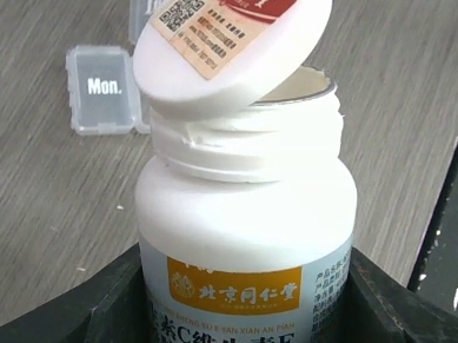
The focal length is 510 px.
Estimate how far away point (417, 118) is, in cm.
33.1
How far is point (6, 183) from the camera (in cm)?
23.4
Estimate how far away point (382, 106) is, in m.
0.321
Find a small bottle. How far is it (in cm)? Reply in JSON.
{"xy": [246, 248], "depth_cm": 9.4}
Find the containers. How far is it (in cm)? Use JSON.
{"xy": [103, 87], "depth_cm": 23.3}
